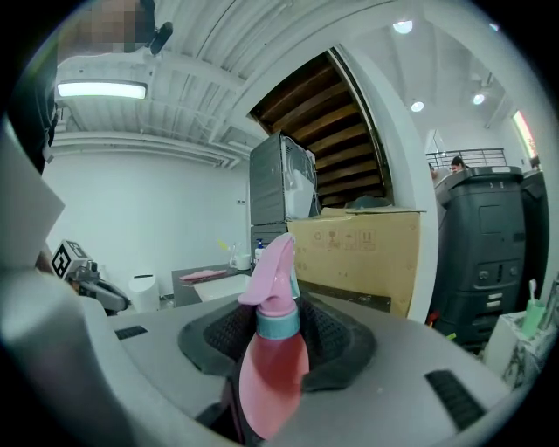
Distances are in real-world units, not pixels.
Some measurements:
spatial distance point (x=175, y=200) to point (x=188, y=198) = 23 centimetres.
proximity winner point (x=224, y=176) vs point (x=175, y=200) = Point (x=175, y=200).
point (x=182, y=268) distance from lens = 188 centimetres.
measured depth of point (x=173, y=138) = 171 centimetres.
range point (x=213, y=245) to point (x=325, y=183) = 234 centimetres.
